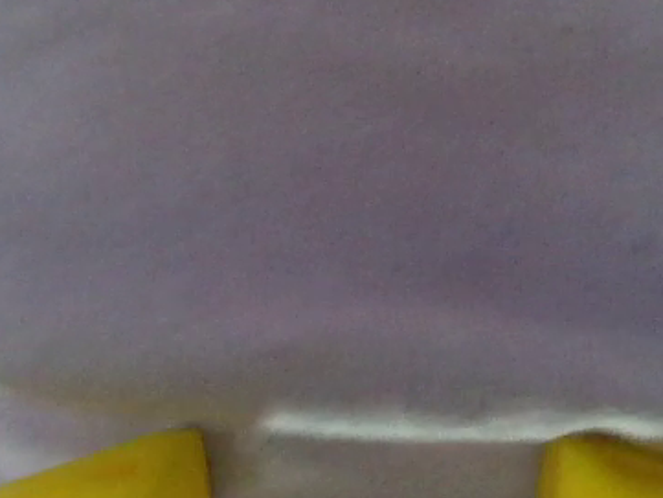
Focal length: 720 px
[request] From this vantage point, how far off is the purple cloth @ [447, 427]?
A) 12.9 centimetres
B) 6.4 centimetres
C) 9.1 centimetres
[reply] C) 9.1 centimetres
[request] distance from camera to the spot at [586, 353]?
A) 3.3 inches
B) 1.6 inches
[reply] A) 3.3 inches
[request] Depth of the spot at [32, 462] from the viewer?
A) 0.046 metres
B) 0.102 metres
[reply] B) 0.102 metres
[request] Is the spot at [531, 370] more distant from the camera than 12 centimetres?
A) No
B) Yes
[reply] A) No
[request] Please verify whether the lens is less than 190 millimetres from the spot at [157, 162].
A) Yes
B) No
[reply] A) Yes
